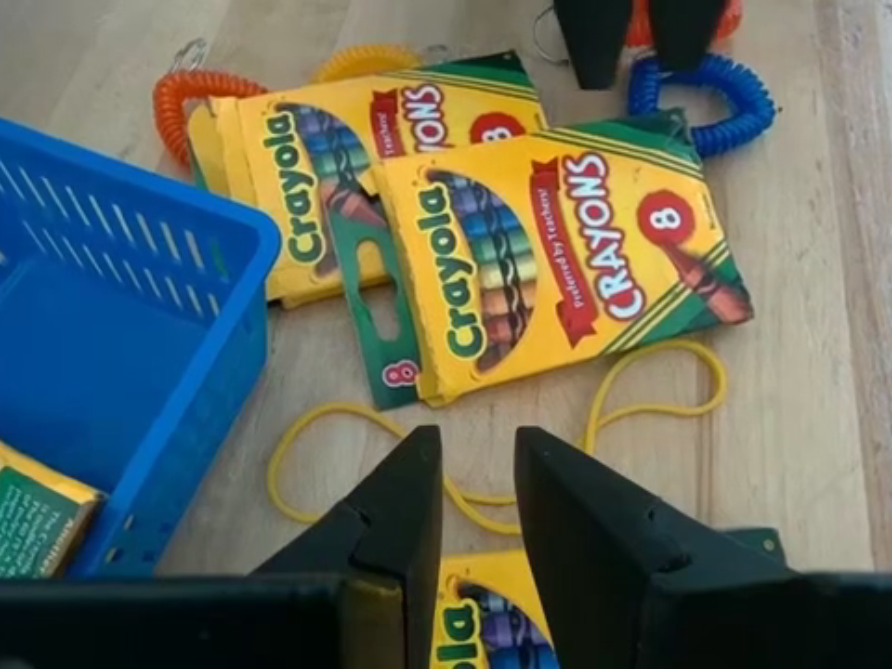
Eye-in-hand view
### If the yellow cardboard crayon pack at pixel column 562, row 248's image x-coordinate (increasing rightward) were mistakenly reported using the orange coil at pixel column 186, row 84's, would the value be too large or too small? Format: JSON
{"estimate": "too small"}

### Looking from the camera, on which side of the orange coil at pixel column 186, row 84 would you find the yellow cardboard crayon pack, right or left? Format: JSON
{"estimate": "right"}

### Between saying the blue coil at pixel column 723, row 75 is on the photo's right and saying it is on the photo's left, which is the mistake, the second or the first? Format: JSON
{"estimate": "the second"}

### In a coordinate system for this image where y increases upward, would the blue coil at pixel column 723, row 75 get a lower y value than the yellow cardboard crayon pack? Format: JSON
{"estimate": "no"}

